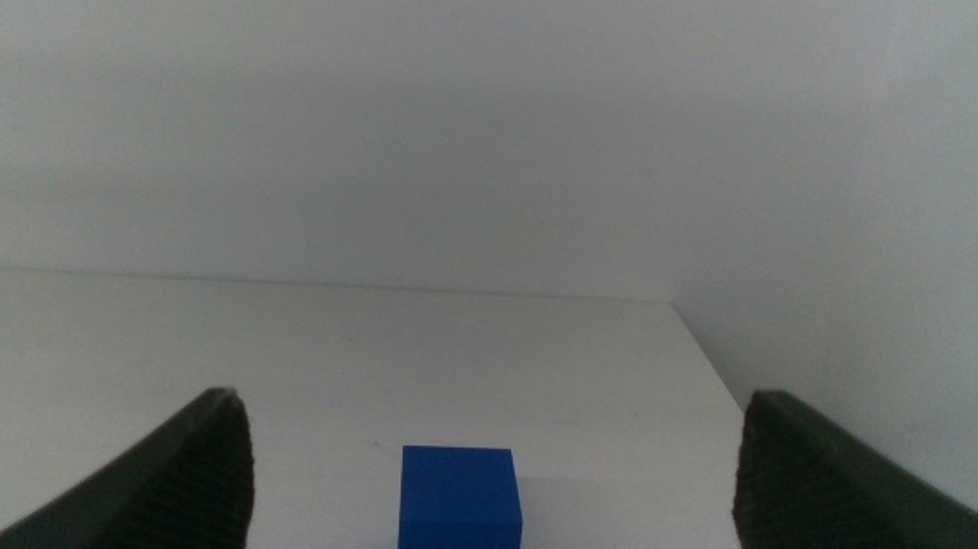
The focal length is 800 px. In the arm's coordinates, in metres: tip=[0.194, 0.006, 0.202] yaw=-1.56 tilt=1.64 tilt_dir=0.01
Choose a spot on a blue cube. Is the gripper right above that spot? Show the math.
Blue cube: at (458, 496)
Spot straight below the gripper: below the picture
Error right in the picture ≈ 0.006 m
Error up in the picture ≈ 0.188 m
Picture right, in the arm's axes = (cos(yaw), sin(yaw)) = (cos(-1.56), sin(-1.56)) = (0.011, -1.000)
Picture up, in the arm's axes = (-sin(yaw), cos(yaw)) = (1.000, 0.011)
Move = error right * picture right + error up * picture up = 0.006 * (0.011, -1.000) + 0.188 * (1.000, 0.011) = (0.188, -0.004) m
New position = tip + move = (0.194, 0.006) + (0.188, -0.004) = (0.382, 0.002) m
Length of the move = sqrt(0.188^2 + (-0.004)^2) = 0.188 m
Lined up (within 0.02 m)? 0.188 >= 0.02, so no
